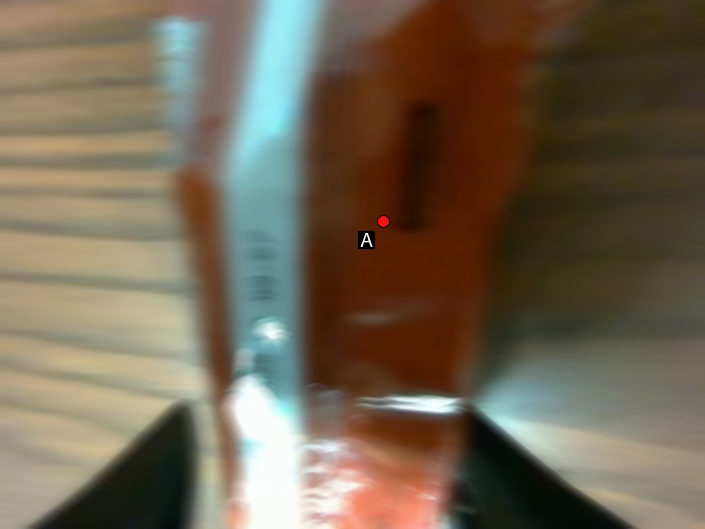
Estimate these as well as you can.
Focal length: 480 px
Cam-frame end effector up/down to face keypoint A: up
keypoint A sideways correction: right by 11 millimeters
